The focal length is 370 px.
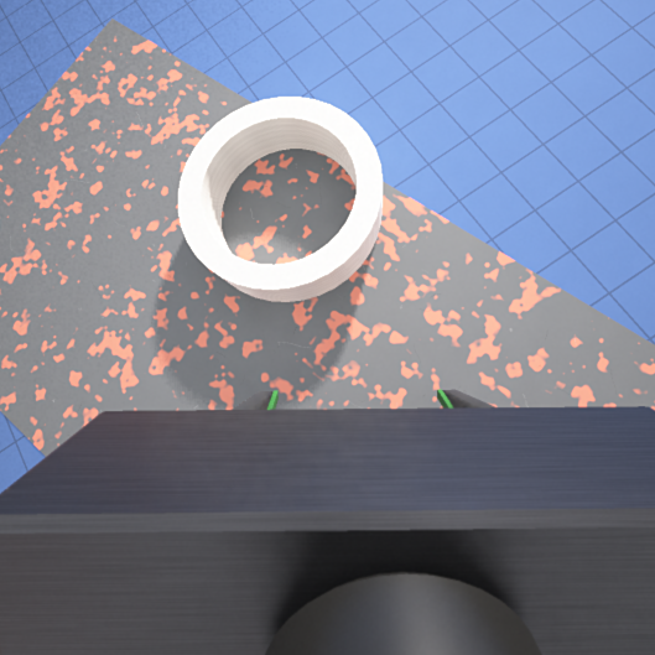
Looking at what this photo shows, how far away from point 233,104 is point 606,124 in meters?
0.200

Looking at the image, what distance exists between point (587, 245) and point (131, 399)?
9.37 inches

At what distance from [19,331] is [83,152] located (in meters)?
0.110

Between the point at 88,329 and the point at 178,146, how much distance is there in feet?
0.377

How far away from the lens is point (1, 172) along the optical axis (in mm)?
230

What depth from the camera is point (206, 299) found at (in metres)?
0.198

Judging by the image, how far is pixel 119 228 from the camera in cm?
21.2

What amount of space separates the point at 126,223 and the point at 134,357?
0.077 metres

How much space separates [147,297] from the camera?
0.202m

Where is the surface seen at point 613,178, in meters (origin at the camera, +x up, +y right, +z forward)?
(0.073, 0.141, 0.179)

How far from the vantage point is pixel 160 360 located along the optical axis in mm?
195

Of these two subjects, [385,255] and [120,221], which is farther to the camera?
[120,221]

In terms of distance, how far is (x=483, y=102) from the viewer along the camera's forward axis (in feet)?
0.642

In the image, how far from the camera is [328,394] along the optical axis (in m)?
0.180

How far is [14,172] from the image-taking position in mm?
229

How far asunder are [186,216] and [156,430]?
0.426 feet

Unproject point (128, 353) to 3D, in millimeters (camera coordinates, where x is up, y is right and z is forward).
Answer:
(-14, -105, 198)

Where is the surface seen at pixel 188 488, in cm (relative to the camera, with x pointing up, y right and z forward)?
(-2.6, -2.3, 6.2)

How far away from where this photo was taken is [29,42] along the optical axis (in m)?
0.247
